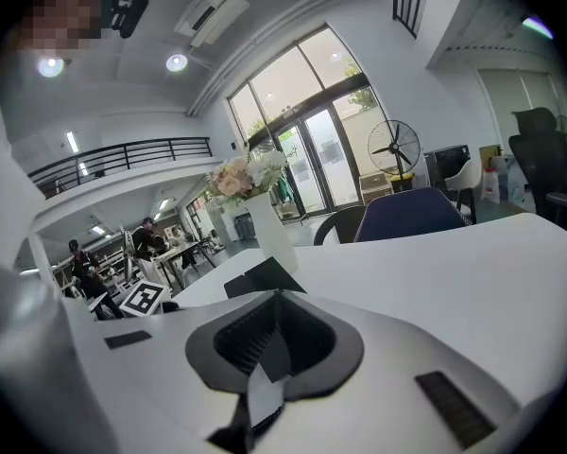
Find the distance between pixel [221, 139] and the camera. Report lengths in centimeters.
Looks like 394.0 cm.
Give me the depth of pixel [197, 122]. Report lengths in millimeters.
I'd say 3975 mm.
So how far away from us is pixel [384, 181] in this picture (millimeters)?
Roughly 2286 mm.
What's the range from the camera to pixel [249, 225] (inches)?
Estimated at 163.3 in.
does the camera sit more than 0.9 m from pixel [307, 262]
No
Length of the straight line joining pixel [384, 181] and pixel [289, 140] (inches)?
My estimate is 94.2 in.
